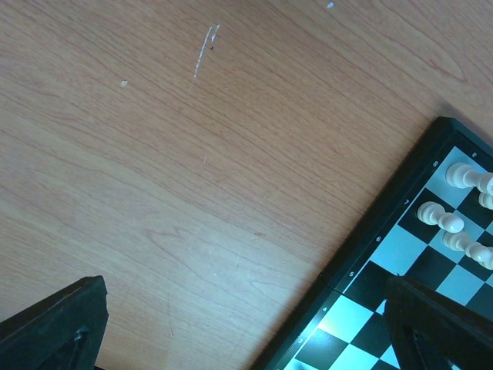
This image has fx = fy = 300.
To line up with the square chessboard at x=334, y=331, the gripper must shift right.
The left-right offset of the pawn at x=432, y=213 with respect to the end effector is 0.125m to the right.
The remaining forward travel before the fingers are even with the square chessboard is 0.089m.
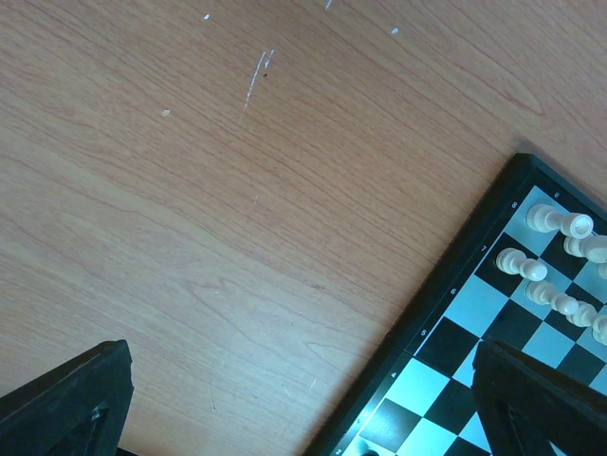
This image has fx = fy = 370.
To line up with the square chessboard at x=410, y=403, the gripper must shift right.
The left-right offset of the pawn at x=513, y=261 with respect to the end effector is 0.125m to the right.
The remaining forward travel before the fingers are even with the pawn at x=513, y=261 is 0.119m.
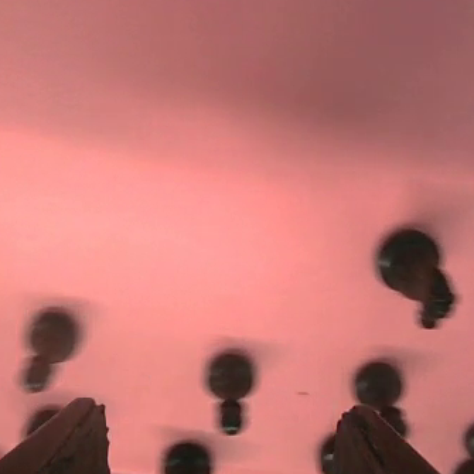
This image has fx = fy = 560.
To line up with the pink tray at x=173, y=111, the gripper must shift left.
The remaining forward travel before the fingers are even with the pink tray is 0.064m.
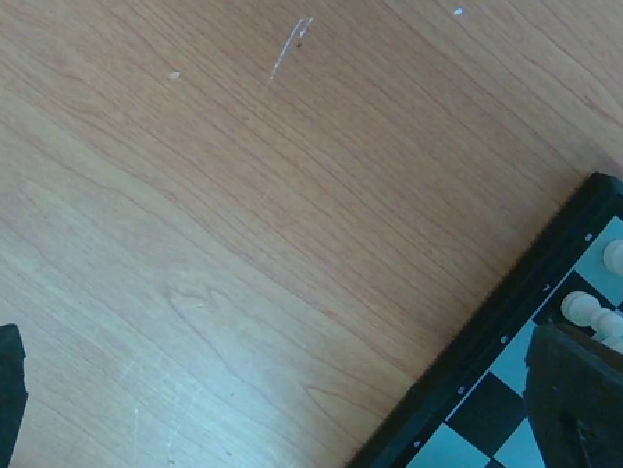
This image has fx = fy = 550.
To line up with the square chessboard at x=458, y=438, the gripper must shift right.
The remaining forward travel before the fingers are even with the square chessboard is 0.109m.
